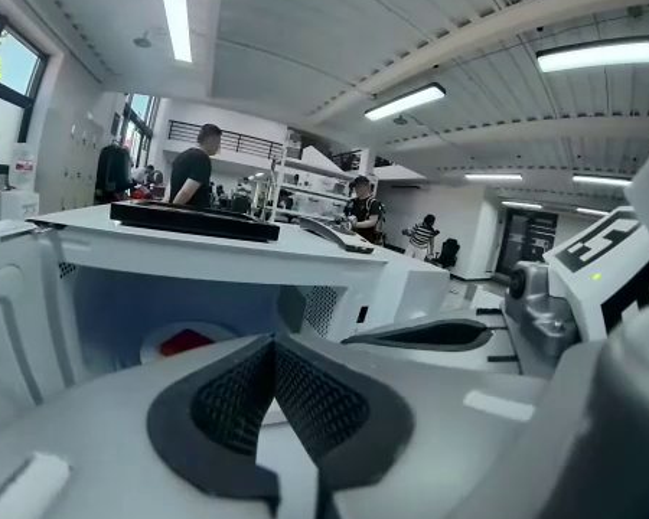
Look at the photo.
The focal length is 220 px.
Estimate depth: the point at <361, 38>. Spell it out.
One hundred forty-six centimetres

what is distance of the point at <88, 124> to the camera
Spell it out.
One hundred forty-seven centimetres

distance the point at <191, 340> and the white plate at <150, 351>
Spell it out.
Six centimetres

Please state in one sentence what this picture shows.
The picture shows a close view of robotic gripper jaws in front of an open white compartment holding a red item, with people in a large indoor room behind.

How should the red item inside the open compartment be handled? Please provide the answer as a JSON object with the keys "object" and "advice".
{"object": "red item", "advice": "Approach slowly through the opening, avoid striking the compartment walls, and grip the item gently, as its firmness is not evident."}

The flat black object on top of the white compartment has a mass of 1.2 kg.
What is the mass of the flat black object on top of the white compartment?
1.2 kg

Camera-wise, the white plate at <150, 351> or the point at <191, 340>, which is closer?
The white plate

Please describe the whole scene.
The scene is a bright indoor room with a high white ceiling, long light fixtures, and windows on the left. In the foreground are dark gripper jaws and white equipment, beside an open white compartment with a flat black object on top. Several people and a set of shelves are visible in the background.

